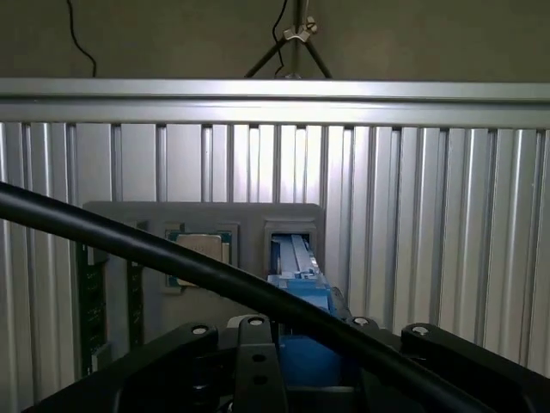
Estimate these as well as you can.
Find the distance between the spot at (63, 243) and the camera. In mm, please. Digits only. 300
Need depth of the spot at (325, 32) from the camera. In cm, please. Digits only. 113.9
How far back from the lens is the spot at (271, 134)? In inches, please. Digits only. 11.3
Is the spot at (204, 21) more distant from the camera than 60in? No
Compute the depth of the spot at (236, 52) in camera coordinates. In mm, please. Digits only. 1115
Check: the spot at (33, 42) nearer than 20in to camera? No
